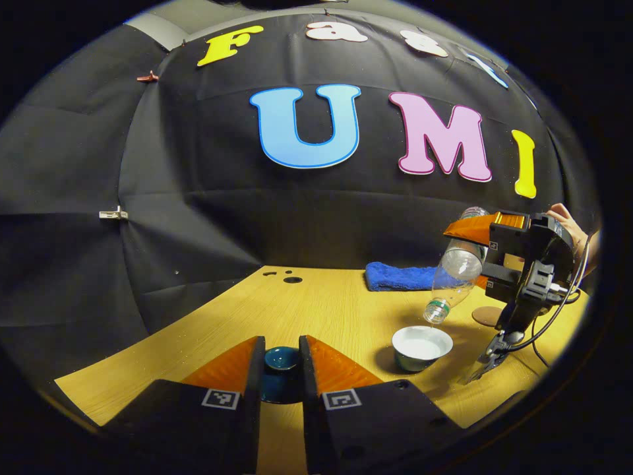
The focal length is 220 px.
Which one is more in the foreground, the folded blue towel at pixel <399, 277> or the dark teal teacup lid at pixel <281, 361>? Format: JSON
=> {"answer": "dark teal teacup lid"}
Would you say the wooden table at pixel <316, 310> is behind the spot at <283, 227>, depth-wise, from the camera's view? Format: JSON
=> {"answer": false}
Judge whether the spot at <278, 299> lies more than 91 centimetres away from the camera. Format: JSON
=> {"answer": false}
